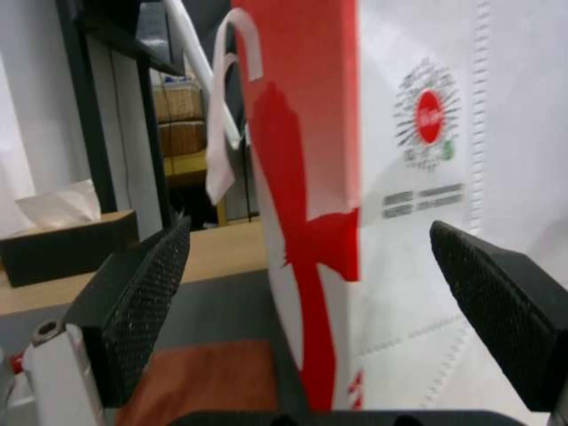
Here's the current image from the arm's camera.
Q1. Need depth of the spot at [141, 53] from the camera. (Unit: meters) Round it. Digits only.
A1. 1.01

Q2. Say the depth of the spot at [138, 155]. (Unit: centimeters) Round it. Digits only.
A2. 113

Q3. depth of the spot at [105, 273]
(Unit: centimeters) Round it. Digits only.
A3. 8

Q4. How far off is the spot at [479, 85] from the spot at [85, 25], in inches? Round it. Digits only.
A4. 35

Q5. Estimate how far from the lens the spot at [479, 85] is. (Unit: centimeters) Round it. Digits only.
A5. 17

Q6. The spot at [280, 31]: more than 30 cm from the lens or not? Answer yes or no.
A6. No

